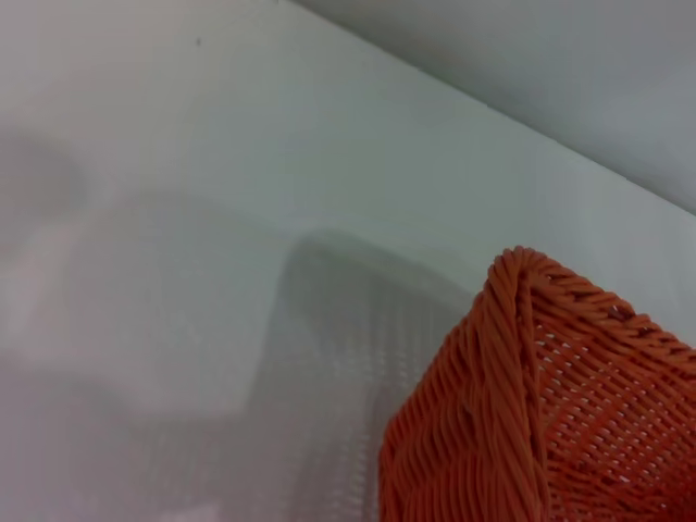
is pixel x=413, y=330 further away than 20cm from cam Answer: yes
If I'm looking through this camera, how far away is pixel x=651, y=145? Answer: 47.3cm
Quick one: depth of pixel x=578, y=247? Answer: 43.8cm
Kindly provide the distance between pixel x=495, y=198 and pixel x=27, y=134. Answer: 26.0cm
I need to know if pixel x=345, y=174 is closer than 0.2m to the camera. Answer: no
